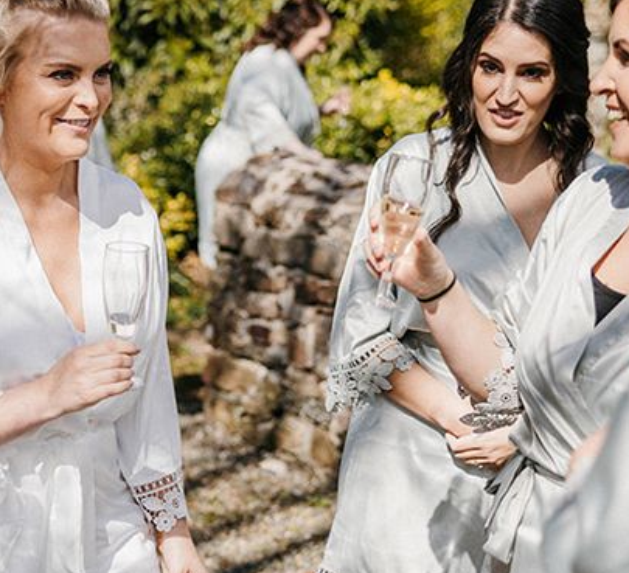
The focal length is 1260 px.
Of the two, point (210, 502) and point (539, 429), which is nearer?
point (539, 429)

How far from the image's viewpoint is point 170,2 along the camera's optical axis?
34.4 feet

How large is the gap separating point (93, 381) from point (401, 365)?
3.13 ft

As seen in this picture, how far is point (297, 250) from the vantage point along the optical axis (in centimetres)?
592

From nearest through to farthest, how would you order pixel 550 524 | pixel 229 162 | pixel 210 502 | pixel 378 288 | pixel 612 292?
pixel 550 524, pixel 612 292, pixel 378 288, pixel 210 502, pixel 229 162

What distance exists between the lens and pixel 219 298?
21.3ft

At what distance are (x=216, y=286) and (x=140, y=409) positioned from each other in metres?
3.76

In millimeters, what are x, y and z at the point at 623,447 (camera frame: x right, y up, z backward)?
(325, -170, -1331)

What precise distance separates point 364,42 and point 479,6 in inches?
288

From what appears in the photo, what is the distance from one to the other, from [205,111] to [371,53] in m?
1.75

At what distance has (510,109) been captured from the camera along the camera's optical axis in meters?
2.98

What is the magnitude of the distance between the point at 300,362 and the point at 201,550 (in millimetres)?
1126

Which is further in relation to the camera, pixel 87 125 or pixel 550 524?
pixel 87 125

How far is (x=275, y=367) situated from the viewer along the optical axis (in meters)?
6.24

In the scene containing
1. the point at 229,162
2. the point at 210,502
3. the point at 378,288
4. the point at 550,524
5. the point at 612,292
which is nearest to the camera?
the point at 550,524

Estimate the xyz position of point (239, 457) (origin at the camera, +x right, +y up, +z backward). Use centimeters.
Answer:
(-37, -85, -627)

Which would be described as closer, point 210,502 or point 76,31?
point 76,31

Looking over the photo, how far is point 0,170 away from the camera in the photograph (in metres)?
2.63

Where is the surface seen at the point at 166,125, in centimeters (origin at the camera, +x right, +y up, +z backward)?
(-109, 119, -933)

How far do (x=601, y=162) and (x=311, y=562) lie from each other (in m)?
2.74

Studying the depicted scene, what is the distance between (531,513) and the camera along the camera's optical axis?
2385 millimetres

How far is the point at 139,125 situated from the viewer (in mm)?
9836

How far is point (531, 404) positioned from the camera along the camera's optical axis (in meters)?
2.36
